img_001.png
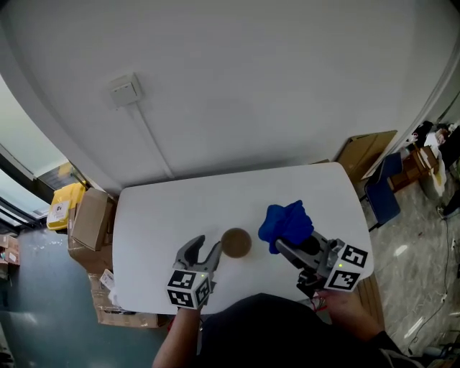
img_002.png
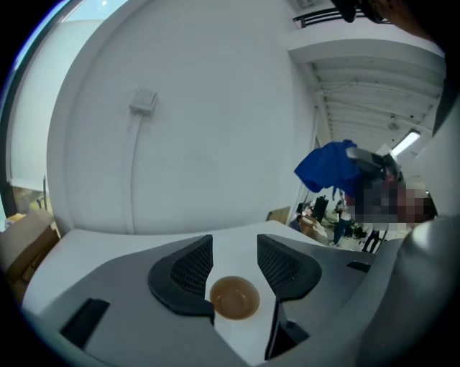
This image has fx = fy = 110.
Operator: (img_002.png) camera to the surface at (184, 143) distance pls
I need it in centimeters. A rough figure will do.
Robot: 42 centimeters
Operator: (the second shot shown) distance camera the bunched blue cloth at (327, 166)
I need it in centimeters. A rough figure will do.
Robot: 15 centimeters
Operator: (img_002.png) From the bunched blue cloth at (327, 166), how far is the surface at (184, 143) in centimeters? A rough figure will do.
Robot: 47 centimeters
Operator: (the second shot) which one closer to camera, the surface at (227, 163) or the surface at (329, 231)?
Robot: The surface at (227, 163)
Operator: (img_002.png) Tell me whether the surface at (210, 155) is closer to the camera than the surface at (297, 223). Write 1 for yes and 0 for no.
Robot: 1
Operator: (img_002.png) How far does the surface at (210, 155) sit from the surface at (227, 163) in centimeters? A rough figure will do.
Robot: 11 centimeters
